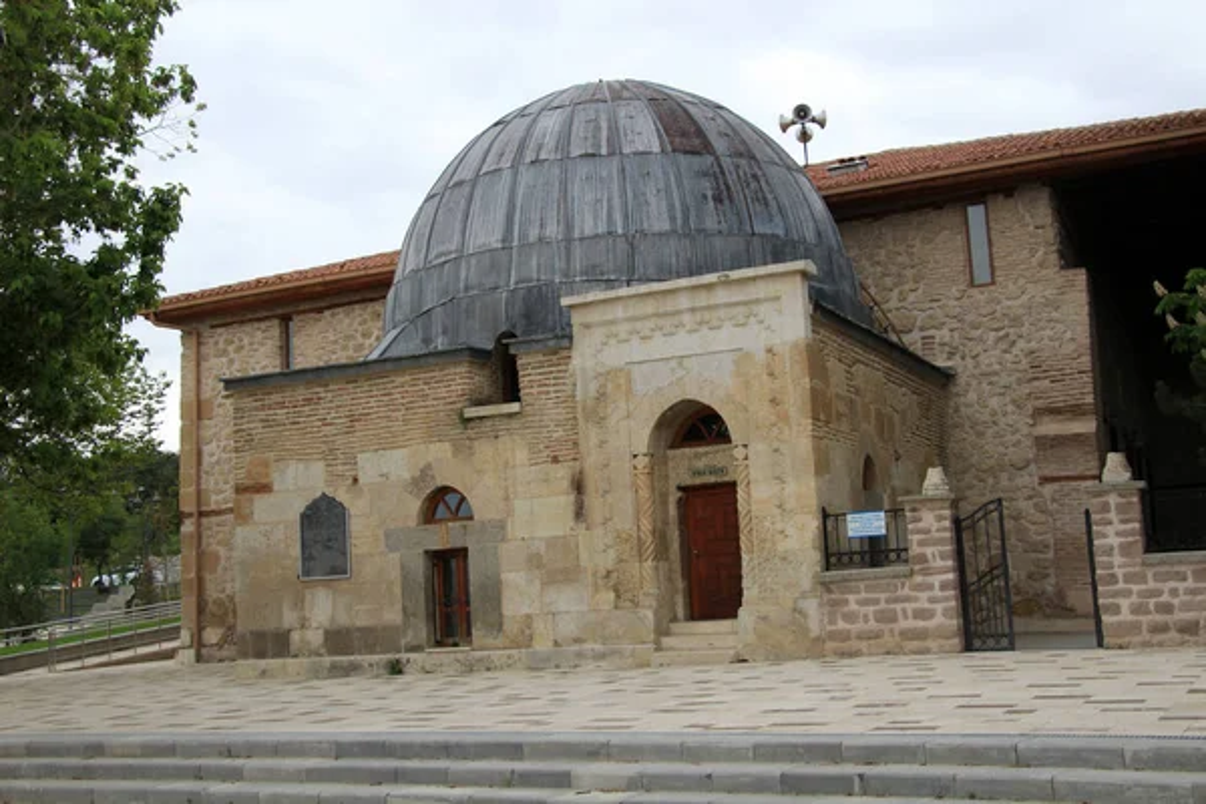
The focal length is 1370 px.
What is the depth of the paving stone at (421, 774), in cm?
884.4
